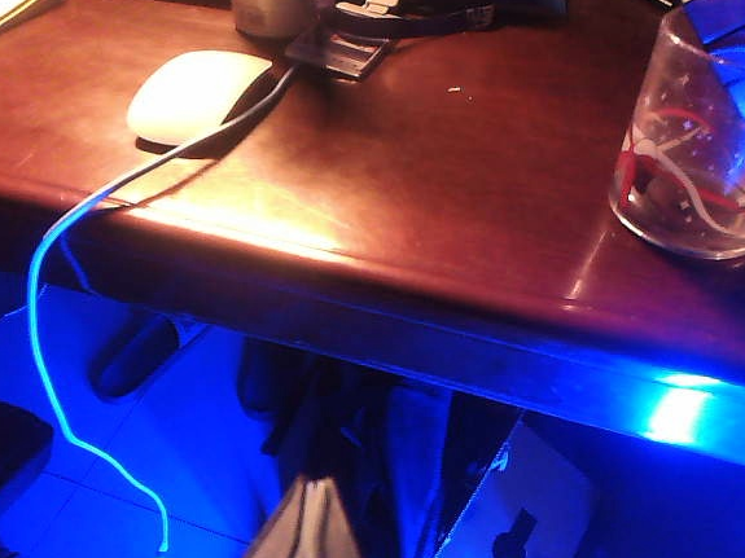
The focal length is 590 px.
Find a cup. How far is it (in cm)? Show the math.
Pixel: (693, 180)
Edge pixels: (677, 251), (742, 46)
Apparent size = sqrt((742 - 677)^2 + (251 - 46)^2) = 215 px
Real size ≈ 9.1 cm
Distance from the camera = focal length * real size / apparent size = 590 * 9.1 / 215 = 25.0 cm
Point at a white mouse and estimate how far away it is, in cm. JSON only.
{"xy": [189, 95], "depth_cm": 34.5}
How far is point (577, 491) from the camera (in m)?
0.796
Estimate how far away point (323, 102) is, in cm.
37.4
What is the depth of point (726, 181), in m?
0.240
